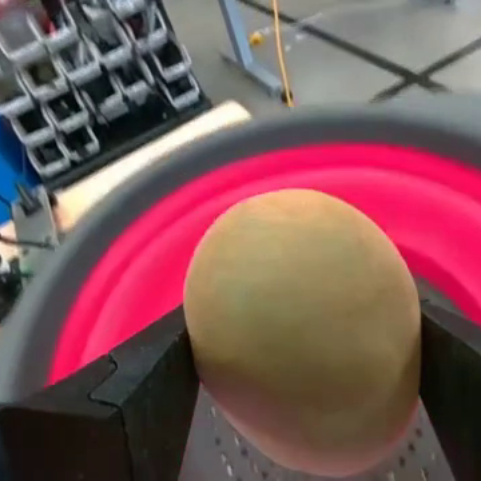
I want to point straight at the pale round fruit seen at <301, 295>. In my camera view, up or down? The answer is up.
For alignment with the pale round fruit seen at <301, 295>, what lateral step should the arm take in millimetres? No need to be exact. That's 3 mm left.
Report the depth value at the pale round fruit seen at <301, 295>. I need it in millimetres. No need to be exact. About 79 mm from the camera.
